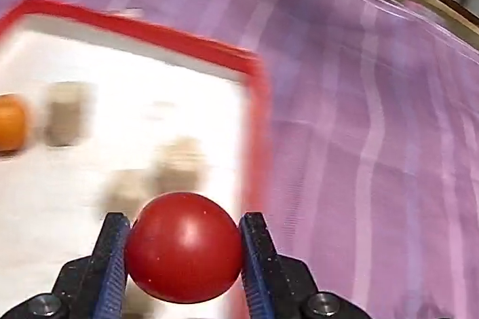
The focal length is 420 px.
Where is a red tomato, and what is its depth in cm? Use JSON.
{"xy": [184, 252], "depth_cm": 10.2}
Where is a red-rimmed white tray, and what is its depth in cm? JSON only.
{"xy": [158, 84], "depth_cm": 31.9}
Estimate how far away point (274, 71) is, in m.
0.360
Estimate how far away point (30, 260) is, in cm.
19.5
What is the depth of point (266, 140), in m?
0.297
